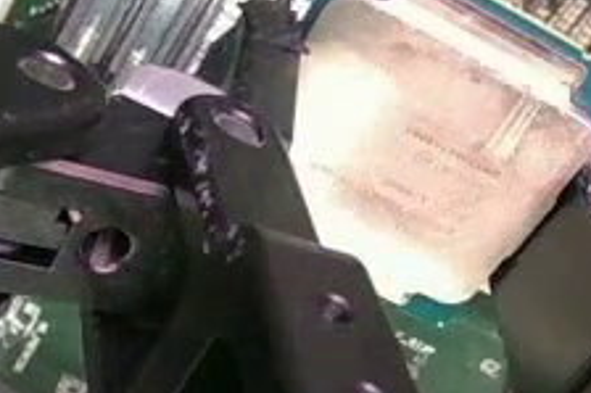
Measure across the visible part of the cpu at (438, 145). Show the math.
Real size ≈ 4.2 cm
Edges: (298, 65), (550, 210)
Size in the image = sqrt((550 - 298)^2 + (210 - 65)^2) = 291 px
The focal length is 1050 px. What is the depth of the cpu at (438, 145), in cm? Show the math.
Depth = focal length * real size / size in the image = 1050 * 4.2 / 291 = 15.2 cm
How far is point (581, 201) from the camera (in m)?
0.146
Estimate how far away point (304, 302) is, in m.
0.084
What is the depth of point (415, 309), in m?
0.167
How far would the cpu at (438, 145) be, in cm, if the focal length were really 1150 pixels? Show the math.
Depth = focal length * real size / size in the image = 1150 * 4.2 / 291 = 16.6 cm
